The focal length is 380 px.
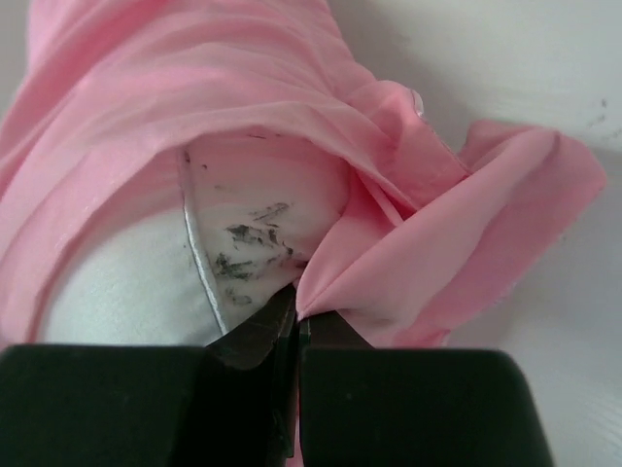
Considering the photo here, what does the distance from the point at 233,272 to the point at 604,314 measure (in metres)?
0.253

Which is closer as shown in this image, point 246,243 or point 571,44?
point 246,243

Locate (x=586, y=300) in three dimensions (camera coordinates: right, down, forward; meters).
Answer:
(0.181, 0.048, 0.254)

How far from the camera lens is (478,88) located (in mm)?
281

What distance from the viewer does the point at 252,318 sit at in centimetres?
9.5

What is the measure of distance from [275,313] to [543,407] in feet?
0.899

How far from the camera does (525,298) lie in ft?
0.911

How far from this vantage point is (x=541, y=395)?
0.911 feet

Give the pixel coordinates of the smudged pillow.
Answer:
(126,282)

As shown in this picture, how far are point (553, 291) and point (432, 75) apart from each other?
0.605 ft

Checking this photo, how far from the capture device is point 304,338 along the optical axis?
8.4 centimetres

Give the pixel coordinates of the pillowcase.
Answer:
(457, 224)

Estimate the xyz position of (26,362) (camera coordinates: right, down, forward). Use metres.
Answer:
(-0.026, 0.012, 0.034)

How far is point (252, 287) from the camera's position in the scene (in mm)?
123

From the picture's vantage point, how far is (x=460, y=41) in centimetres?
28.8

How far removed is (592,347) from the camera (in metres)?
0.255

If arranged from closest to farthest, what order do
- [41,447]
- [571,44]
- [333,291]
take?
[41,447] < [333,291] < [571,44]

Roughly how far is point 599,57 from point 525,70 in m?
0.041

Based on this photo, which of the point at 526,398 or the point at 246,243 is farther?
the point at 246,243
